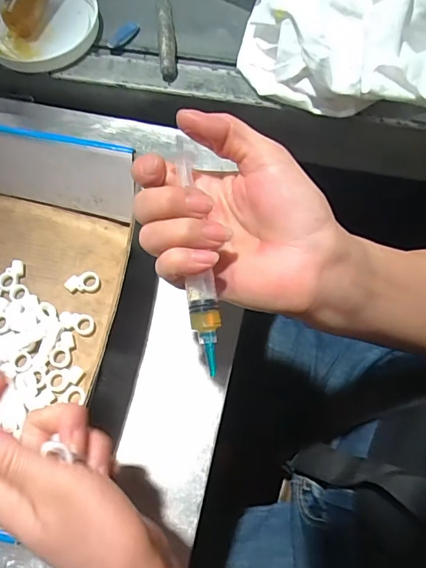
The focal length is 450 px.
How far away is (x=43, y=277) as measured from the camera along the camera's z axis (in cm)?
39.9

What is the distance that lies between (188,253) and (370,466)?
0.27 m

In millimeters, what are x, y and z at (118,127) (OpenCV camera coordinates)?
(-104, -169, 475)

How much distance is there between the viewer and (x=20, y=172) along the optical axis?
0.40 metres

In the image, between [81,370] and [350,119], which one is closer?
[81,370]

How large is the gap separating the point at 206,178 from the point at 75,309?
190 mm

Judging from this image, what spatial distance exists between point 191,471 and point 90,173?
0.27 m

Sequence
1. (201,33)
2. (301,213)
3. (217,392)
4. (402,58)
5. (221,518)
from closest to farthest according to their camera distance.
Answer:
(301,213)
(217,392)
(402,58)
(201,33)
(221,518)

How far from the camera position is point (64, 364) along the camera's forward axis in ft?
1.21

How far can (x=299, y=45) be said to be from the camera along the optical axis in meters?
0.43

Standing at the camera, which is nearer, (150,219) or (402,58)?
(150,219)

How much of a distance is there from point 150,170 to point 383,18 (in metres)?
0.33

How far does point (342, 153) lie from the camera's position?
0.50 m

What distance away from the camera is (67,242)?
0.41 m

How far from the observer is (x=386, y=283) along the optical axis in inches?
10.80

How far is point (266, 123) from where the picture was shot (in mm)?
465

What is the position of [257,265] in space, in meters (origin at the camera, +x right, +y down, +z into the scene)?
(0.023, -0.010, 0.247)

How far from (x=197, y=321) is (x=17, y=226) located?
0.876 feet

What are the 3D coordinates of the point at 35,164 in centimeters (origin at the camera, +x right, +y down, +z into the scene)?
(-16.0, -10.7, 38.5)

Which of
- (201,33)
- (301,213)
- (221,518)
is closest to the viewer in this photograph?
(301,213)

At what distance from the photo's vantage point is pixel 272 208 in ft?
0.80

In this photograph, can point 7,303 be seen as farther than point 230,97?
No

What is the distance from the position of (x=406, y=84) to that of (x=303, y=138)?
10.0 centimetres
